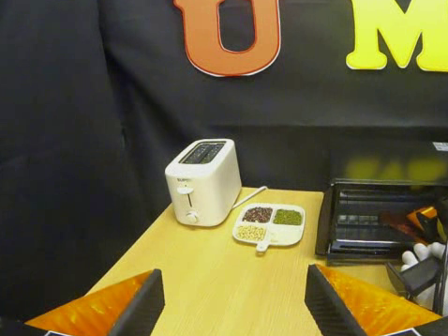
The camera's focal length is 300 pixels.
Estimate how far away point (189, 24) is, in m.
0.75
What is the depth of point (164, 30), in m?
0.75
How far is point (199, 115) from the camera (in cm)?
84.0
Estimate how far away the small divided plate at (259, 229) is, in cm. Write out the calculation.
Real size ≈ 15.1 cm
Opposite edges: (233, 227), (304, 227)
Apparent size = 304 − 233 = 71 px
Distance = focal length × real size ÷ apparent size = 300 × 15.1 ÷ 71 = 63.8 cm
